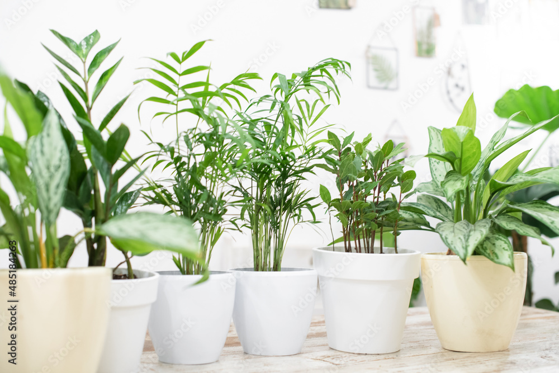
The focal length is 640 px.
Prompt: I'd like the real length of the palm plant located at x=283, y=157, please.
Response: 313 mm

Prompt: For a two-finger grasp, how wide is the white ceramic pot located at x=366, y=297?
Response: 143 mm

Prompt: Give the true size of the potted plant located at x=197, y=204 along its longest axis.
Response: 432 mm

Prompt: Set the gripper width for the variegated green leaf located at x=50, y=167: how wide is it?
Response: 42 mm

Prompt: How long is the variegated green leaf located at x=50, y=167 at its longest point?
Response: 127 mm

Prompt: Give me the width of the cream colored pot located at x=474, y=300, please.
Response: 160 mm

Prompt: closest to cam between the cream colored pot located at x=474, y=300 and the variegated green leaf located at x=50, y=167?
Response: the variegated green leaf

